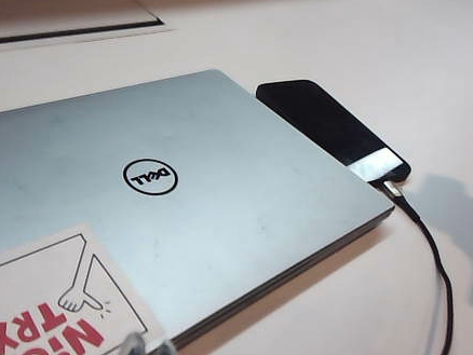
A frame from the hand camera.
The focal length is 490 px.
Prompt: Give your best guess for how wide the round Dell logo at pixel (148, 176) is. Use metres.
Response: 0.040 metres

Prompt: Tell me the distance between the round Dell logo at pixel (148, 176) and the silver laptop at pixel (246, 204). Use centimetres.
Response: 7.5 centimetres

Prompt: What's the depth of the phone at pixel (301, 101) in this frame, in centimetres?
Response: 51.4 centimetres

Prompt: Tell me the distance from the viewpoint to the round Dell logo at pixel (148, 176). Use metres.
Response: 0.359 metres

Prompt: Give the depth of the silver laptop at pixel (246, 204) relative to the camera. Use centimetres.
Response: 35.7 centimetres

